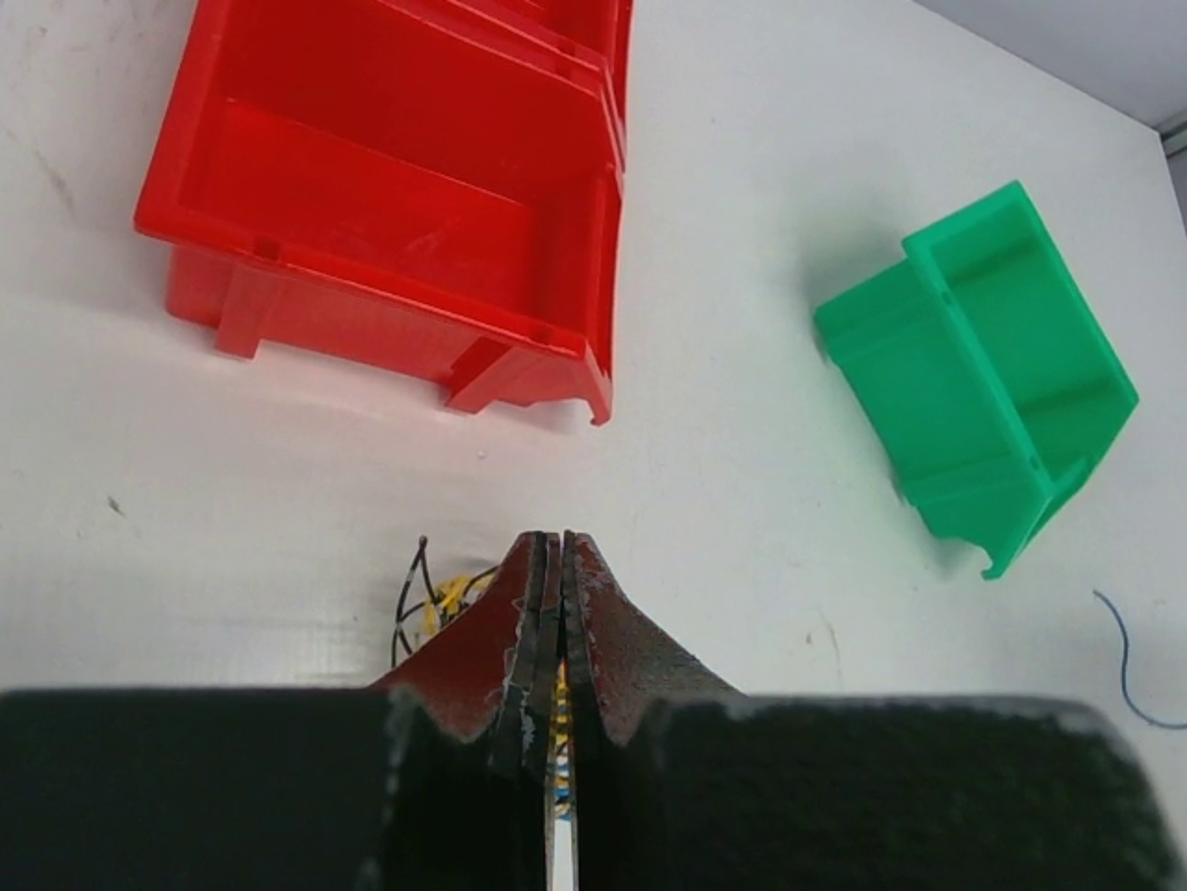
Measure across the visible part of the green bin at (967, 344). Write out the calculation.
Actual size ≈ 13.2 cm
Edge pixels: (884, 445), (1098, 326)
Size in pixels = sqrt((1098 - 884)^2 + (445 - 326)^2) = 245 px
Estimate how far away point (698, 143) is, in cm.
44.5
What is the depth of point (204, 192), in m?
0.305
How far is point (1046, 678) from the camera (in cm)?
46.4
